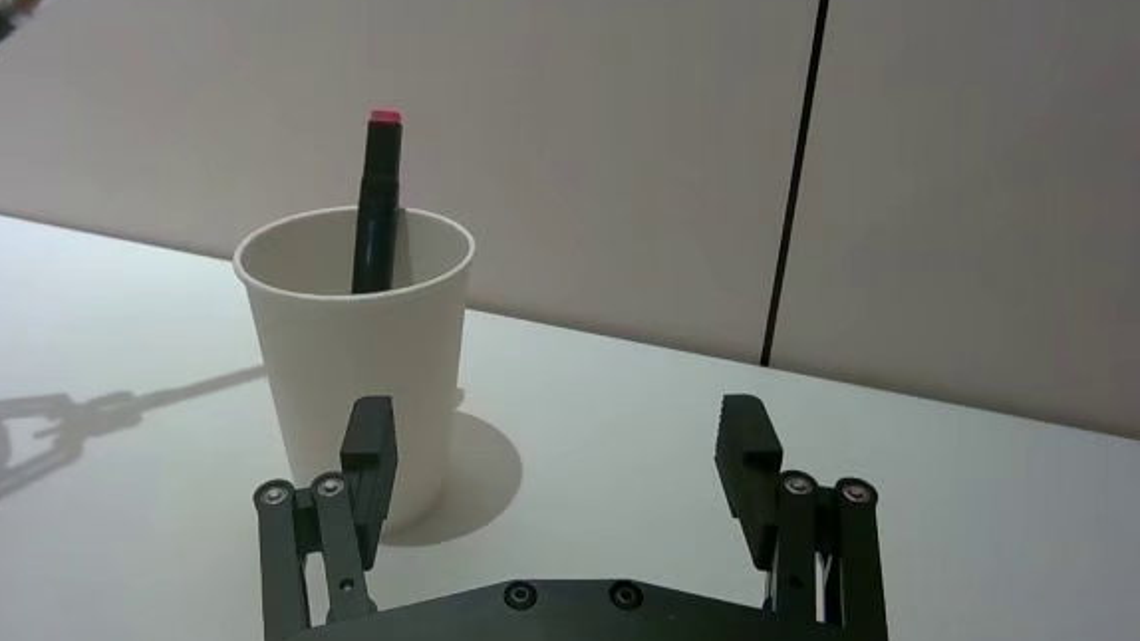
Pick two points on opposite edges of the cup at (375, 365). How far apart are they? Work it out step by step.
Real span ≈ 7.0 cm
Edges: (262, 352), (455, 375)
Span in pixels = √((455 − 262)² + (375 − 352)²) = 194 px
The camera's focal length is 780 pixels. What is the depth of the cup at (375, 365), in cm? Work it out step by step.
Distance from the camera = focal length × real span / span in pixels = 780 × 7.0 / 194 = 28.1 cm
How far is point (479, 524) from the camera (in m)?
0.315
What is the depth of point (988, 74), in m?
0.345
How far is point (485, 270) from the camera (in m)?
0.482
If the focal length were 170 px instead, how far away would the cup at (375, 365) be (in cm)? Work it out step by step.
Distance from the camera = focal length × real span / span in pixels = 170 × 7.0 / 194 = 6.1 cm
